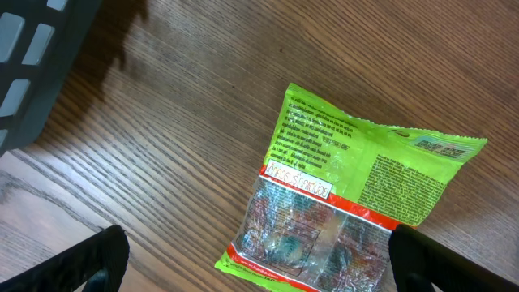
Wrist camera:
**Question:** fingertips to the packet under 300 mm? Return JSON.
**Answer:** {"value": true}

